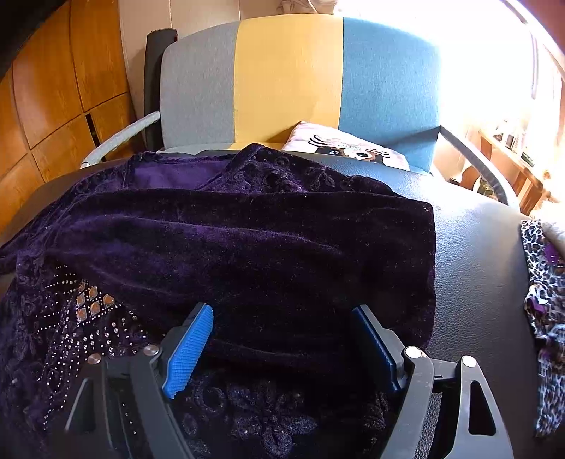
Measured from the camera, the closer of the printed cushion at (346,147) and the spot at pixel (193,340) is the spot at pixel (193,340).
Seen from the camera, of the dark purple velvet garment at (247,240) and the spot at pixel (311,338) the further one is the dark purple velvet garment at (247,240).
Between the printed cushion at (346,147) and the dark purple velvet garment at (247,240), the distance is 0.584 metres.
Measured in 3D, the distance from the spot at pixel (363,224) to the spot at pixel (311,338) is 0.081 metres.
